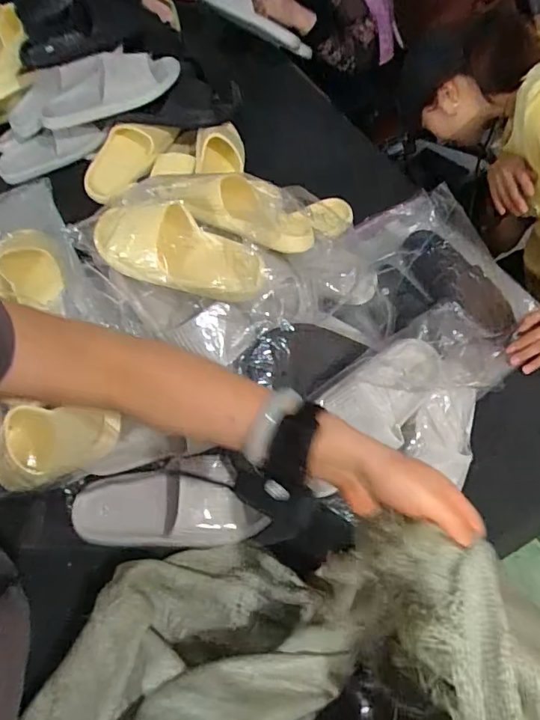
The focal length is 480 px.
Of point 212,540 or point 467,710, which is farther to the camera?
point 212,540

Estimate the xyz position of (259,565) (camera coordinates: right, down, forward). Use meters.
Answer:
(-0.013, 0.274, 0.647)

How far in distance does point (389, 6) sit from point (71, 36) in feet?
2.815

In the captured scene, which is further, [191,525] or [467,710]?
[191,525]

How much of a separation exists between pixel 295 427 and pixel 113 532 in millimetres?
400

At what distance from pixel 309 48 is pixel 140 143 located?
0.546 metres

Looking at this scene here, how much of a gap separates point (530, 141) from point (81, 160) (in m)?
0.896

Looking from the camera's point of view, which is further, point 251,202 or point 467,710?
point 251,202

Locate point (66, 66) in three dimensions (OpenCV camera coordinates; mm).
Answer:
(-399, -577, 952)

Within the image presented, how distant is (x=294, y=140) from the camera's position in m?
1.194

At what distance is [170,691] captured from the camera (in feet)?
1.704

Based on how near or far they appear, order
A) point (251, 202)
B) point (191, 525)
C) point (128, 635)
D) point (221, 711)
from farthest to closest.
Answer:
1. point (251, 202)
2. point (191, 525)
3. point (128, 635)
4. point (221, 711)

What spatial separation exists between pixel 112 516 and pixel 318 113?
96.8 centimetres

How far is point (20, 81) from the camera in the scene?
1.031 metres

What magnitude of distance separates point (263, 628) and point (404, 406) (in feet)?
1.105

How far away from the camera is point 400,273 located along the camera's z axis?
0.838 meters

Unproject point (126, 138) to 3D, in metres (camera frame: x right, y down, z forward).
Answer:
(-0.301, -0.465, 1.017)

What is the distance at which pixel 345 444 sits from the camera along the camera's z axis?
379mm

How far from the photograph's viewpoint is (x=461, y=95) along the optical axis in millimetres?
954

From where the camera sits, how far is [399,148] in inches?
42.25

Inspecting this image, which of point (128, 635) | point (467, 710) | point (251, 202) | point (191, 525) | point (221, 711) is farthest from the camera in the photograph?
point (251, 202)

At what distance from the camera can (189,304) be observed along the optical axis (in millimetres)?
650

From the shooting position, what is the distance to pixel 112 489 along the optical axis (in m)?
0.675
